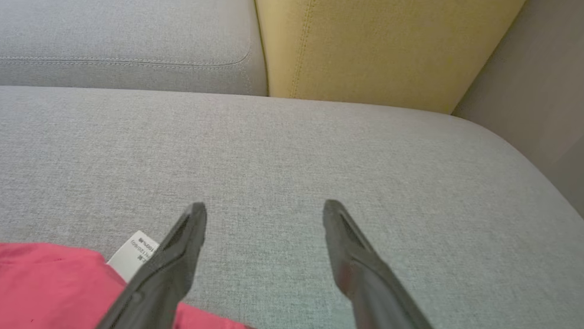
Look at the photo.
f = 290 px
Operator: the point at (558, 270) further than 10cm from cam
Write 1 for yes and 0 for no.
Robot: 1
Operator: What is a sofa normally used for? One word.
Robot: Sitting
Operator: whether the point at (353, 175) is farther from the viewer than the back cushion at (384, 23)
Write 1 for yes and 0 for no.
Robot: 0
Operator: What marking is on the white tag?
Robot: Small dark print
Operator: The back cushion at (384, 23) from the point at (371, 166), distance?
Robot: Roughly 21.5cm.
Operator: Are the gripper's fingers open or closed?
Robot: Open
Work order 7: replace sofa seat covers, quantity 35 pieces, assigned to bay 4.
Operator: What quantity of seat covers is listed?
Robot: The quantity listed is 35 pieces.
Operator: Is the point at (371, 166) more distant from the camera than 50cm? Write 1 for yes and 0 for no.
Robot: 0
